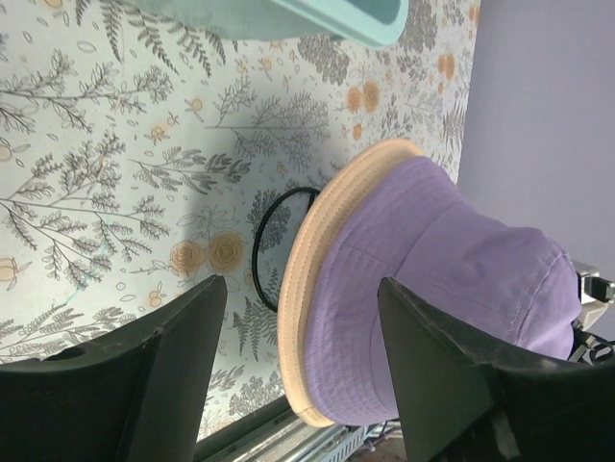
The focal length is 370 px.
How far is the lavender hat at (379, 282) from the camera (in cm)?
25.8
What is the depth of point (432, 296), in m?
0.239
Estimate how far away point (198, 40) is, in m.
0.289
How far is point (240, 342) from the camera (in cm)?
37.5
